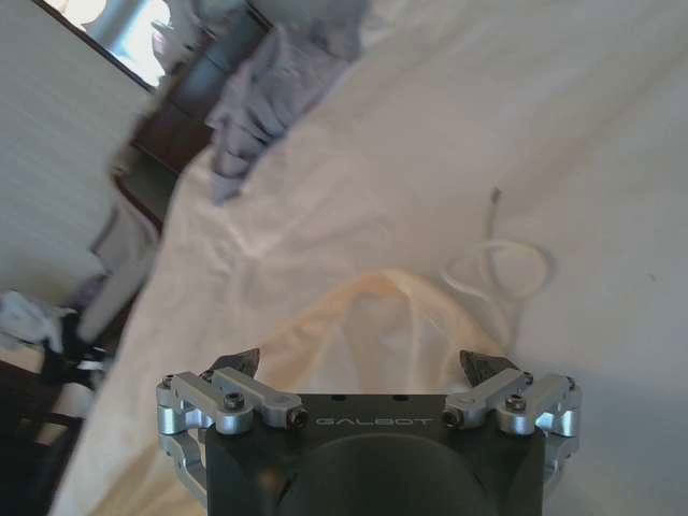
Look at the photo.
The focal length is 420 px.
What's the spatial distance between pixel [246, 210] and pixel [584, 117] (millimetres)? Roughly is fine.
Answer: approx. 515 mm
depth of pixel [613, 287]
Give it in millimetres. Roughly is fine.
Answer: approx. 213 mm
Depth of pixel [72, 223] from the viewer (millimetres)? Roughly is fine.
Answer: approx. 3358 mm
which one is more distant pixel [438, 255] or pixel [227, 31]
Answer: pixel [227, 31]
